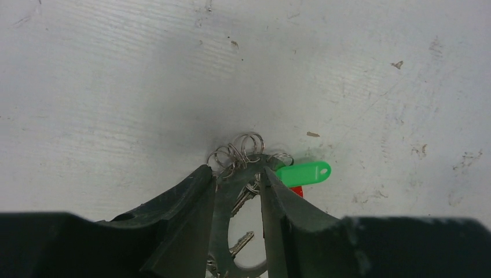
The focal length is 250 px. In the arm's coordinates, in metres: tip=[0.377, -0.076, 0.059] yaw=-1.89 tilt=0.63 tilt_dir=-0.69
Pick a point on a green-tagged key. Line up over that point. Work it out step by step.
Green-tagged key: pixel (311, 173)
Going straight down, the gripper lands at: (221, 144)
Offset right in the picture ≈ 0.074 m
Offset up in the picture ≈ -0.028 m
Picture right, in the arm's axes = (cos(yaw), sin(yaw)) = (cos(-1.89), sin(-1.89)) = (-0.314, -0.949)
Picture up, in the arm's axes = (-sin(yaw), cos(yaw)) = (0.949, -0.314)
Move = offset right · picture right + offset up · picture up = 0.074 · (-0.314, -0.949) + (-0.028) · (0.949, -0.314) = (-0.050, -0.061) m
New position = tip + move = (0.377, -0.076) + (-0.050, -0.061) = (0.327, -0.137) m
Length of the move = √((-0.050)² + (-0.061)²) = 0.079 m
Lined up to begin with (within 0.02 m)? 0.079 ≥ 0.02, so no
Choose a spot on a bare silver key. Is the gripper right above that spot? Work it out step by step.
Bare silver key: pixel (246, 238)
Going straight down, the gripper lands at: (221, 144)
Offset right in the picture ≈ 0.021 m
Offset up in the picture ≈ -0.094 m
Picture right, in the arm's axes = (cos(yaw), sin(yaw)) = (cos(-1.89), sin(-1.89)) = (-0.314, -0.949)
Picture up, in the arm's axes = (-sin(yaw), cos(yaw)) = (0.949, -0.314)
Move = offset right · picture right + offset up · picture up = 0.021 · (-0.314, -0.949) + (-0.094) · (0.949, -0.314) = (-0.096, 0.010) m
New position = tip + move = (0.377, -0.076) + (-0.096, 0.010) = (0.281, -0.066) m
Length of the move = √((-0.096)² + 0.010²) = 0.097 m
Lined up (within 0.02 m)? 0.097 ≥ 0.02, so no
